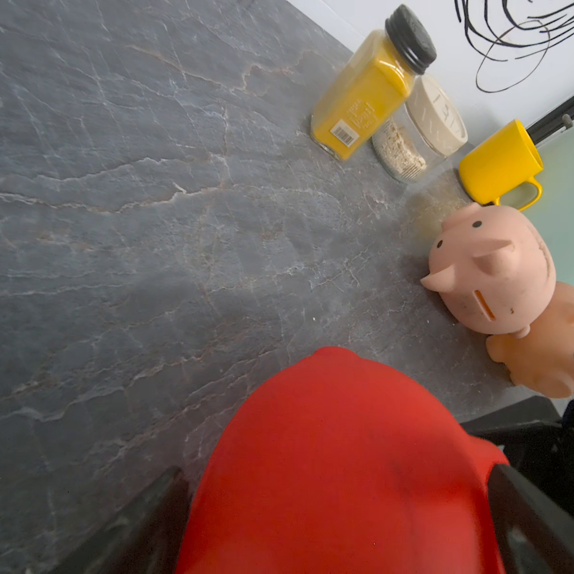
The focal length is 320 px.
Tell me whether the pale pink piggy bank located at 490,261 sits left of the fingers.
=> No
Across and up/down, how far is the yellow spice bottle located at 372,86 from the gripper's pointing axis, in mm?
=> Right: 28 millimetres, up: 107 millimetres
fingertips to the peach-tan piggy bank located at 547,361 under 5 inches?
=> No
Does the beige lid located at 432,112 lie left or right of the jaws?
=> Right
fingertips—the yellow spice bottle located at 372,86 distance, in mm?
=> 245 millimetres
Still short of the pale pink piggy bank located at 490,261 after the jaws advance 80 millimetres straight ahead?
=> Yes
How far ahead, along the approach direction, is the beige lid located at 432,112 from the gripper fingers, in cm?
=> 28 centimetres
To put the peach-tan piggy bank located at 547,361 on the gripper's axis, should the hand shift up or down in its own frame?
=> Down
